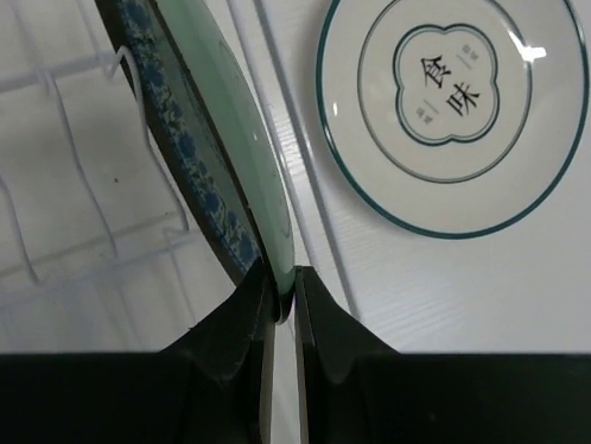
- For this photo, is pixel [318, 350] or pixel [507, 295] closer to the camera?
- pixel [318, 350]
- In the actual world, pixel [507, 295] is how far from pixel [318, 350]? Roughly is fine. Write numbers in words.
- three hundred twelve millimetres
- What's the camera depth reading for pixel [271, 281]? Roughly is fine. Write numbers in words.
- one hundred twenty-five millimetres
- What is the distance between pixel [561, 74] and pixel [521, 246], measured point to point? Roughly is fine. Write numbers in words.
- one hundred thirty-two millimetres
